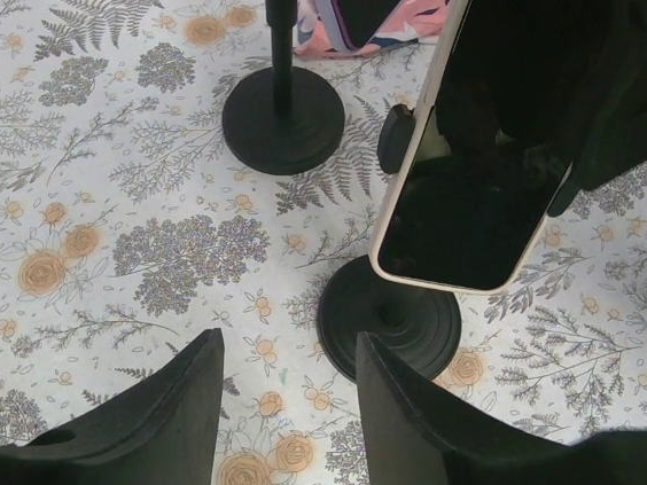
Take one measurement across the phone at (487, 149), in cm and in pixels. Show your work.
True size: about 11.4 cm
Opposite edges: (441, 289), (527, 33)
Size in the image = sqrt((527 - 441)^2 + (289 - 33)^2) = 270 px
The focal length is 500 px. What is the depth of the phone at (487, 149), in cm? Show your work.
Depth = focal length * true size / size in the image = 500 * 11.4 / 270 = 21.1 cm
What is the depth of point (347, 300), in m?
0.386
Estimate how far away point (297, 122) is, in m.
0.438
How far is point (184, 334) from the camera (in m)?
0.392
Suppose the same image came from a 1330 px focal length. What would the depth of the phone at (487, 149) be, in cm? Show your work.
Depth = focal length * true size / size in the image = 1330 * 11.4 / 270 = 56.2 cm
